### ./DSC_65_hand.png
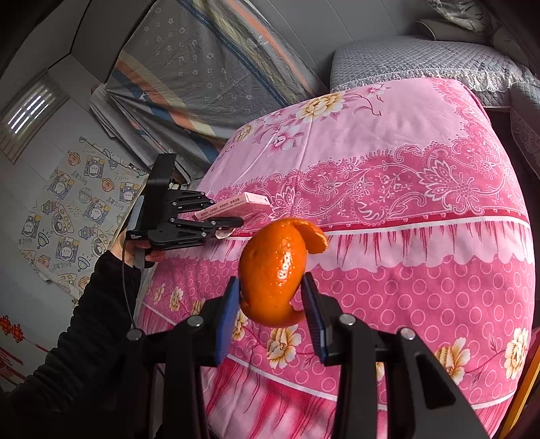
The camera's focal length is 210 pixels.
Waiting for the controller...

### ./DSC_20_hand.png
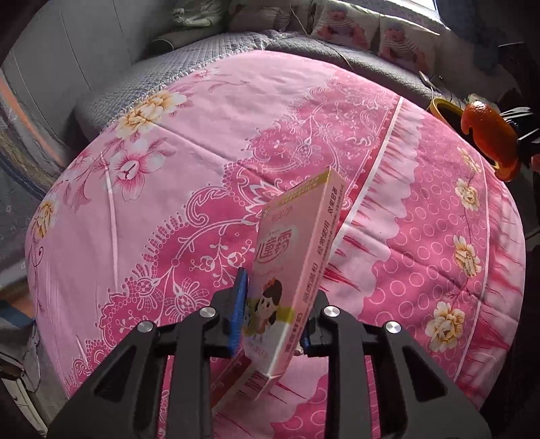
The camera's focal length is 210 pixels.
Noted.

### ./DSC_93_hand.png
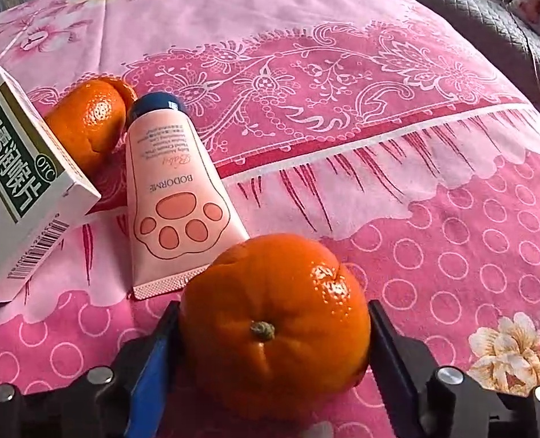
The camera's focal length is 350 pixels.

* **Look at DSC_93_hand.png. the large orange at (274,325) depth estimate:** 0.090 metres
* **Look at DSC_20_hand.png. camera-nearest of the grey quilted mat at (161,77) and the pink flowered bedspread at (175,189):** the pink flowered bedspread
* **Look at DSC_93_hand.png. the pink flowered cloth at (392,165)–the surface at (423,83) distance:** 0.089 metres
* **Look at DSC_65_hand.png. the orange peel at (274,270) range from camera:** 0.106 metres
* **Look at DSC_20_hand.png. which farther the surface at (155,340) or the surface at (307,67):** the surface at (307,67)
